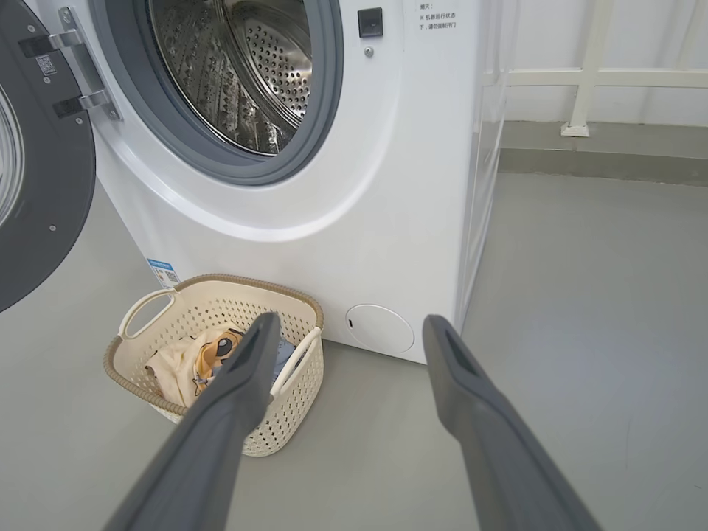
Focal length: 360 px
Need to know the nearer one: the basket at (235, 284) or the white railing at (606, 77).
basket
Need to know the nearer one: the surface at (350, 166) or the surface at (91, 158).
surface at (350, 166)
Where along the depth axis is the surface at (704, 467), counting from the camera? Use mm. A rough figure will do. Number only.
416
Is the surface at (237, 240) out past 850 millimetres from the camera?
nope
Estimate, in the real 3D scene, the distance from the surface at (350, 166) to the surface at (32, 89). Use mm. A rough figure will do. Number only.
383
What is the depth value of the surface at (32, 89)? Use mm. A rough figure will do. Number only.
397
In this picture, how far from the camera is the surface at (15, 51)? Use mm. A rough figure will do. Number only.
378
